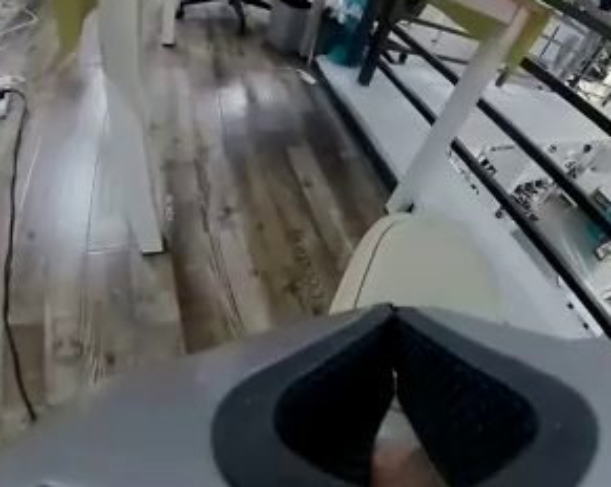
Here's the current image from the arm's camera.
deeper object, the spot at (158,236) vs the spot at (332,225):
spot at (332,225)
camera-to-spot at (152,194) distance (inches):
25.4
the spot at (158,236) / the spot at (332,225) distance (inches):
19.3
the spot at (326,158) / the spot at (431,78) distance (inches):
42.2
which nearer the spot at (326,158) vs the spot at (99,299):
spot at (99,299)
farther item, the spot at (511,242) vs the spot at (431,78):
spot at (431,78)
